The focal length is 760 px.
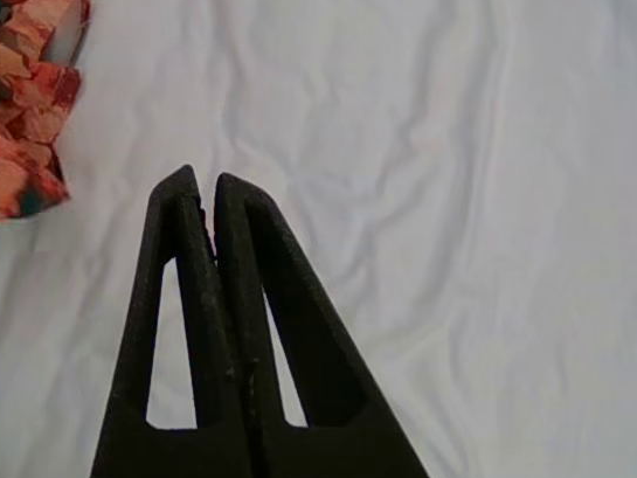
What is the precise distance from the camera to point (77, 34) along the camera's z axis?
0.57 meters

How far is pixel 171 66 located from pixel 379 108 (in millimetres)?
166

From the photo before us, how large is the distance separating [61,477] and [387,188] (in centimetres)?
34.8

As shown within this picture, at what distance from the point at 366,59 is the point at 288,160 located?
0.10 metres

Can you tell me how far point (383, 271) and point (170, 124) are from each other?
203 mm

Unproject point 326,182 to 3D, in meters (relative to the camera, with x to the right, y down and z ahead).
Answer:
(0.003, -0.044, 0.603)

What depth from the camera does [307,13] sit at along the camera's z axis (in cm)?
59.6

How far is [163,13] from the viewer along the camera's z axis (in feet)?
1.93

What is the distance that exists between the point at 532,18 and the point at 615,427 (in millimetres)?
313

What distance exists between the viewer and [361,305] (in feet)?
2.00

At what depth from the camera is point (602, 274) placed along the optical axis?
619 mm

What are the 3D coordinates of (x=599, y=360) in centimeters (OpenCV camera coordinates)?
(20.3, 9.0, 62.0)

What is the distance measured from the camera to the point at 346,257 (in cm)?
60.6

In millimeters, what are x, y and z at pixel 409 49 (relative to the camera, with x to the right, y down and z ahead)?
(66, -146, 603)

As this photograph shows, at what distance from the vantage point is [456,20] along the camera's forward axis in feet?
1.99

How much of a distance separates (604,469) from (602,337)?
99mm

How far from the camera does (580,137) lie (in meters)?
0.61

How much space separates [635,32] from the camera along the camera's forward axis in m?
0.62
